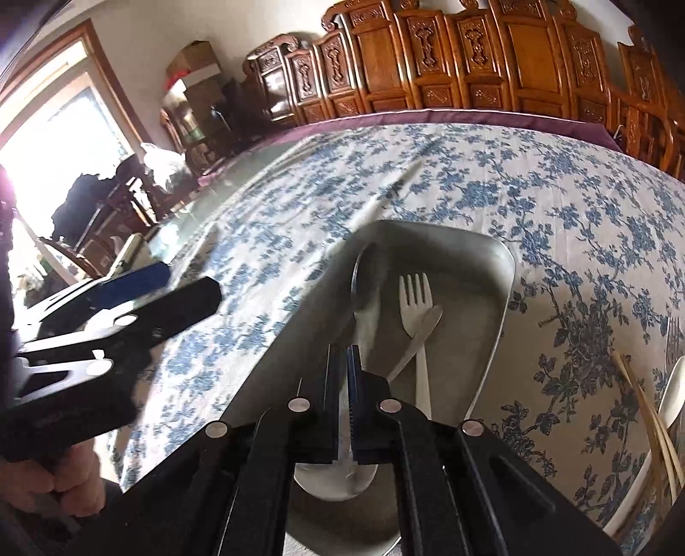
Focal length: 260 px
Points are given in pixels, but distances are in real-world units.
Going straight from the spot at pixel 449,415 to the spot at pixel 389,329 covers 0.080 m.
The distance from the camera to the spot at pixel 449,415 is 0.144 m.
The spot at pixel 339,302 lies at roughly 0.204 m from the camera.
